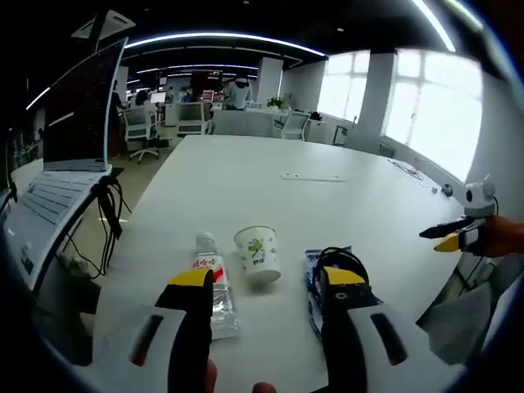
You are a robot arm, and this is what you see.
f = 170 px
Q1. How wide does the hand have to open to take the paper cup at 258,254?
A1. The breadth of the paper cup at 258,254 is about 6 centimetres.

